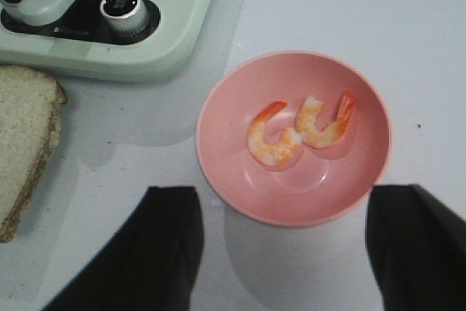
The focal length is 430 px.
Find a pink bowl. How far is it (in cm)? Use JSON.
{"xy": [323, 183], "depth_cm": 32.8}
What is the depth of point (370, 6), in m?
0.433
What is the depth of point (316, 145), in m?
0.340
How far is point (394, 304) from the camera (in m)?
0.092
